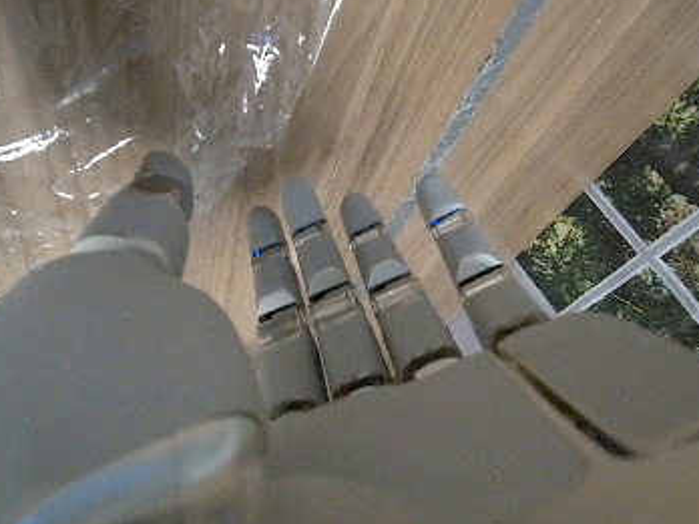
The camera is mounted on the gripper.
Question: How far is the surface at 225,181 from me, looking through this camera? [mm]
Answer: 190 mm

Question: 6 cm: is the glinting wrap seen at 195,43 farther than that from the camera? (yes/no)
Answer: Yes

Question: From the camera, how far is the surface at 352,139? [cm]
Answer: 21.6 cm

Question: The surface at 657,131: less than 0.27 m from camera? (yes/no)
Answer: No

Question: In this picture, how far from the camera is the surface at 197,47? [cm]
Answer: 13.8 cm

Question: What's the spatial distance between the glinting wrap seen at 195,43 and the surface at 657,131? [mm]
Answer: 421 mm

